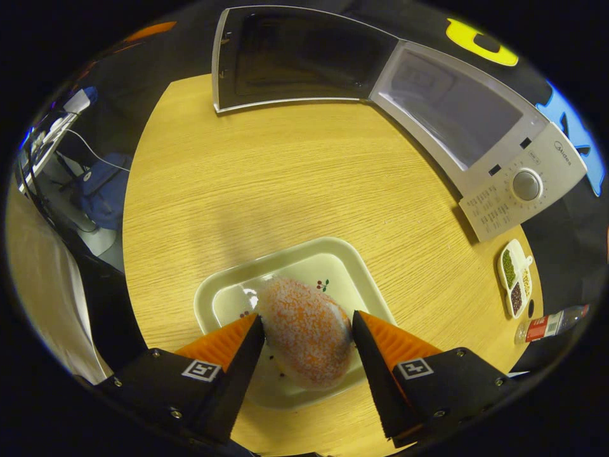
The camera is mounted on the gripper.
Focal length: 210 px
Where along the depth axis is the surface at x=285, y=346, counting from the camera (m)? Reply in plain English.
That's 0.11 m.
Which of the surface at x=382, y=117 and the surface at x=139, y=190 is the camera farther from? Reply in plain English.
Looks like the surface at x=382, y=117.
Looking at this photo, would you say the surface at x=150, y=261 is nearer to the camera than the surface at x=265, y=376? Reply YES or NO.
NO.
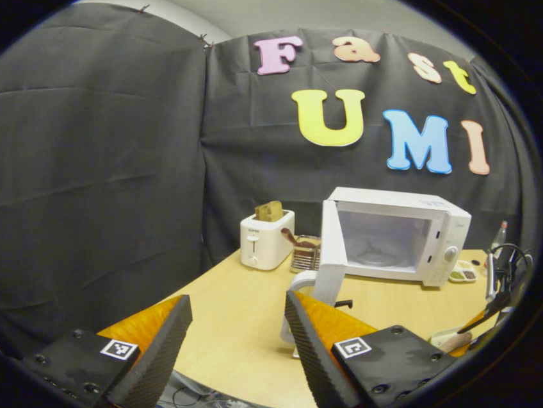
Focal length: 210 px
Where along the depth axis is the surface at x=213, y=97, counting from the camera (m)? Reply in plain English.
That's 0.96 m.
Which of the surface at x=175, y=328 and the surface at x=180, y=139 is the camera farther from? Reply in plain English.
Looks like the surface at x=180, y=139.
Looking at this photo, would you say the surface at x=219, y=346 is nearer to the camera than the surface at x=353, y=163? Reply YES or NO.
YES.
